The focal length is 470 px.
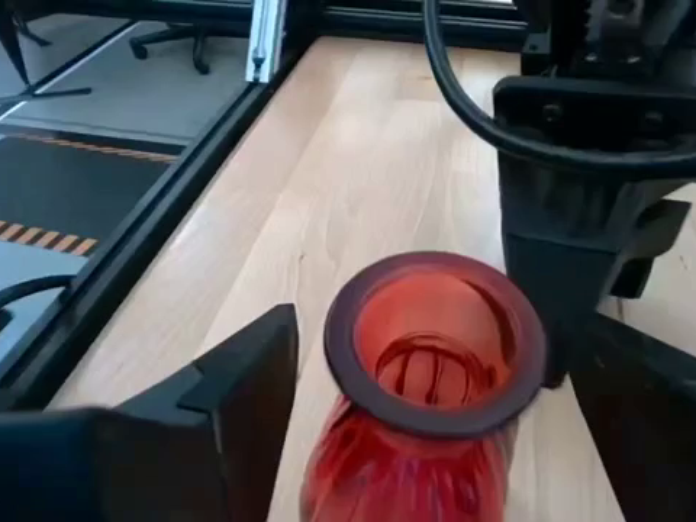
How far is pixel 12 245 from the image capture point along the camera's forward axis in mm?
1419

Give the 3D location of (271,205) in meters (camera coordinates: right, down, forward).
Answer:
(-0.043, -0.032, 0.275)

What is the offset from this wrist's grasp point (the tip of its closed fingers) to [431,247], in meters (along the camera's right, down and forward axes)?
(0.024, -0.025, 0.137)

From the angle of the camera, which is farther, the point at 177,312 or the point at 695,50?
the point at 177,312

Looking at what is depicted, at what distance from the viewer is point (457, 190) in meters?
0.277

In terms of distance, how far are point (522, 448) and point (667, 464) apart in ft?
0.348

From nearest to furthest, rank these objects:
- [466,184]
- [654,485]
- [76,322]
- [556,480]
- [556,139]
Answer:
[654,485] → [556,139] → [556,480] → [76,322] → [466,184]

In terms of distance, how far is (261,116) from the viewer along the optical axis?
0.349m

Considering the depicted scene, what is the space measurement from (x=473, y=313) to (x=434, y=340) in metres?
0.013

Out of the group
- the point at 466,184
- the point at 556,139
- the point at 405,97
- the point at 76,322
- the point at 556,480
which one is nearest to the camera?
the point at 556,139

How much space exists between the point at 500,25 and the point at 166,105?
1.852 metres

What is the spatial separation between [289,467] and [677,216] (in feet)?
0.523

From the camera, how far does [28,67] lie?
225.3 centimetres

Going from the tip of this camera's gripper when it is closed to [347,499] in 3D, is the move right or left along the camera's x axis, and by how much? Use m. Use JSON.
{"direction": "left", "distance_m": 0.020}

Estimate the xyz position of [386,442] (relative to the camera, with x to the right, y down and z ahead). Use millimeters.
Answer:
(7, 33, 84)

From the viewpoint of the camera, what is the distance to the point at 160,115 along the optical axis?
6.316ft

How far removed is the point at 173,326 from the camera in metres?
0.217

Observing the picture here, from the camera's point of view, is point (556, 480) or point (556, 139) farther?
point (556, 480)

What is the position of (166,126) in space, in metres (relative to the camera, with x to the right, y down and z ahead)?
(-0.692, -0.515, 1.858)

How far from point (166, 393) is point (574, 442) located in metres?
0.158

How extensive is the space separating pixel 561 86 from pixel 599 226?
0.042 metres

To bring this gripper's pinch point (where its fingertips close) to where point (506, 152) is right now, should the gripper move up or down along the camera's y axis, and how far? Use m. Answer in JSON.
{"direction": "up", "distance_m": 0.050}

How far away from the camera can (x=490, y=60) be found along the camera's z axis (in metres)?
0.404

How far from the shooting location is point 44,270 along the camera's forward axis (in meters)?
1.342

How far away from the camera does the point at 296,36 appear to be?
433mm

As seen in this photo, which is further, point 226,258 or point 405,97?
point 405,97

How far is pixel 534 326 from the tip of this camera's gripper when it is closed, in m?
0.026
